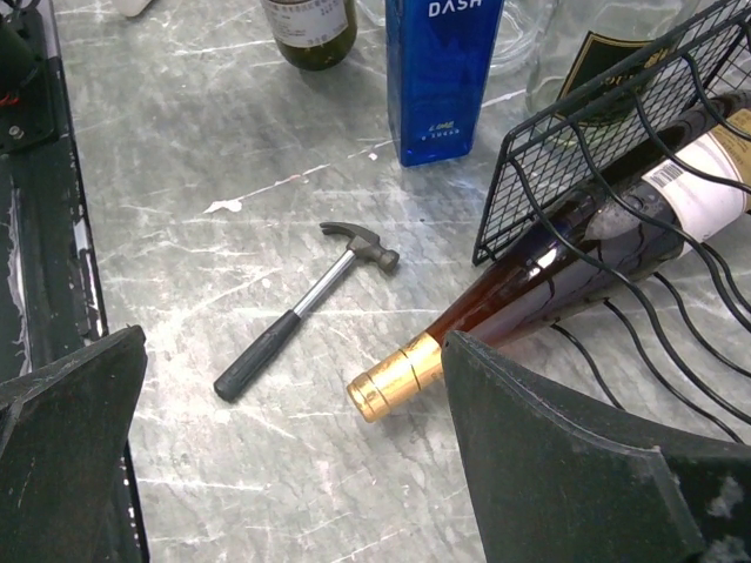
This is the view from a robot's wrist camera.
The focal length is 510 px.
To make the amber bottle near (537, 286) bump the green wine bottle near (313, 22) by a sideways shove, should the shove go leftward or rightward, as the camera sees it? leftward
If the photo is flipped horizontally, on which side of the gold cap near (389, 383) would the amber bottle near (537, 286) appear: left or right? left
